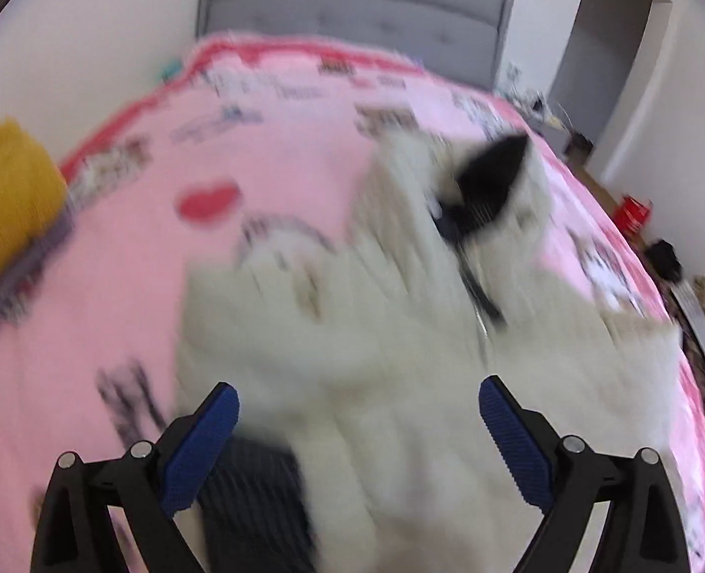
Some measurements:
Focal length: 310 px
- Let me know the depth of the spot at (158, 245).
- 27.9 centimeters
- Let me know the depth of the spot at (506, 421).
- 8.3 centimeters
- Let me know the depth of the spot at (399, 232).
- 25.7 centimeters
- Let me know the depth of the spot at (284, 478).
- 13.9 centimeters
